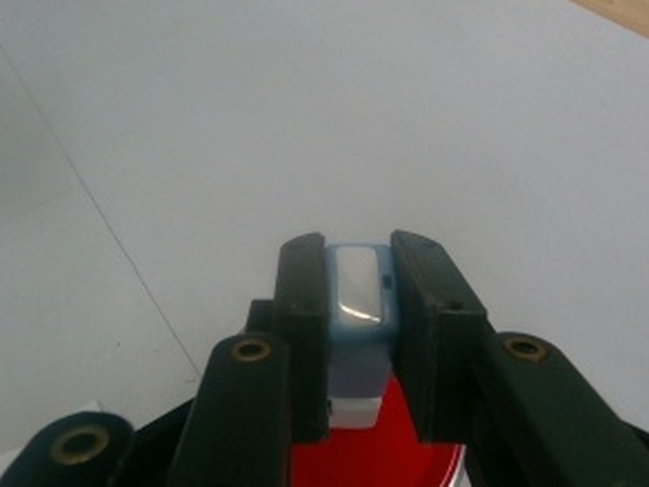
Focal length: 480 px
farther from camera: the red dish located at (376, 470) or pixel (165, 132)?
Pixel (165, 132).

Relative to the camera, is pixel (554, 21) farther off than pixel (321, 172)?
Yes.

How far into the scene is pixel (321, 414), counting from the camera? Round it.
8 centimeters.

